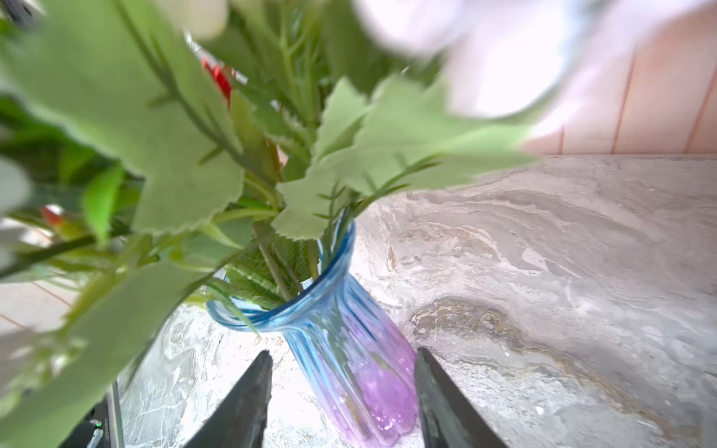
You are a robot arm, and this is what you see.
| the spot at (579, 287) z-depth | 27.1 cm. |
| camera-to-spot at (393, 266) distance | 39.2 cm. |
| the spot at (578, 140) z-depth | 42.1 cm. |
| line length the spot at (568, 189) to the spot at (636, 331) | 20.5 cm. |
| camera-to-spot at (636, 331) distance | 22.8 cm. |
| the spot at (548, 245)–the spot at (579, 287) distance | 6.1 cm. |
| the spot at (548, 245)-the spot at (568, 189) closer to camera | The spot at (548, 245). |
